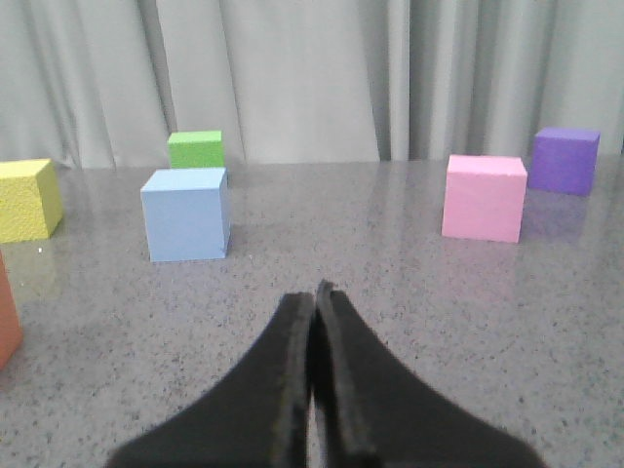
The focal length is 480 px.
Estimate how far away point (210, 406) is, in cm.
6.8
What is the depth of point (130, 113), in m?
0.67
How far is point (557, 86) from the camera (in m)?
0.70
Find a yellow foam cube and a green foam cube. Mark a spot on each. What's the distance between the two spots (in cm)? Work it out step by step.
Yellow foam cube: at (26, 198), depth ≈ 42.9 cm
Green foam cube: at (195, 149), depth ≈ 55.1 cm
Difference in the image plane ≈ 13.3 cm
Depth difference = 55.1 − 42.9 = 12.2 cm
Straight-line distance = √(difference in the image plane² + depth difference²) = √(13.3² + 12.2²) = 18.0 cm
